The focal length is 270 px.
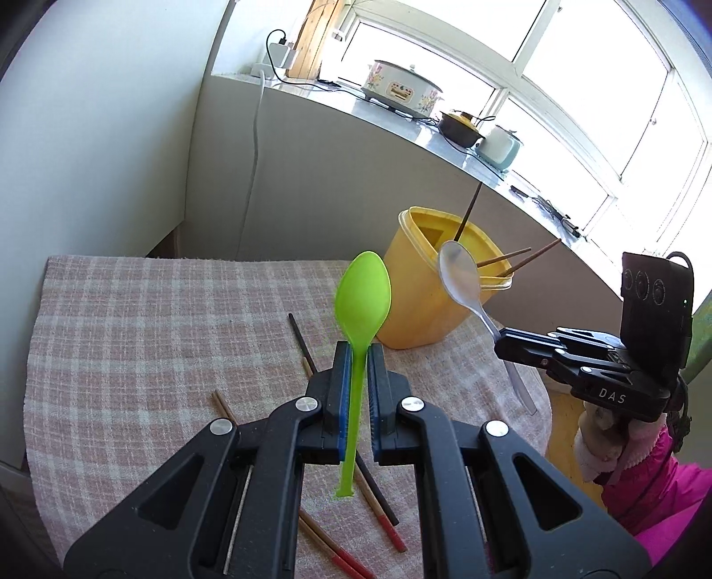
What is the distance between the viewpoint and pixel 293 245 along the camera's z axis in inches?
19.97

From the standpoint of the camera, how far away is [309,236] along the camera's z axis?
49.1 centimetres

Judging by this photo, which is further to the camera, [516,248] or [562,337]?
[516,248]

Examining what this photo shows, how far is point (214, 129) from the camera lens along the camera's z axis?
37.5 cm

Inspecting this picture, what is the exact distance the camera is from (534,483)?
0.045 metres

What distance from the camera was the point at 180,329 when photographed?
0.222 metres

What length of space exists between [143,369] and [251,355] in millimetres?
108

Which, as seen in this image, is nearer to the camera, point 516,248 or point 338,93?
point 516,248

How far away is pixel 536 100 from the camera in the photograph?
2.573 feet

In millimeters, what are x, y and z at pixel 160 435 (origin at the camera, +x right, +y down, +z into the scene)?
(-156, 122, 151)

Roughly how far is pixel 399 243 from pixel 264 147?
0.291m

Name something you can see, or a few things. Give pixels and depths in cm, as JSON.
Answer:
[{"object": "green spoon", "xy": [362, 296], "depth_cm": 12.1}, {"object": "pink checked cloth", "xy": [134, 334], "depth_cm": 19.2}]

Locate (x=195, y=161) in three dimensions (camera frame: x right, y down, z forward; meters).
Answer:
(-0.302, -0.227, 0.414)

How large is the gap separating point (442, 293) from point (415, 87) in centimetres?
73.1

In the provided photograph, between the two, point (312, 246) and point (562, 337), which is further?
point (312, 246)

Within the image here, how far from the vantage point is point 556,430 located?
676 mm

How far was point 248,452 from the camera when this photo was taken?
0.203 ft

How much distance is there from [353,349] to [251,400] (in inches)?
6.01
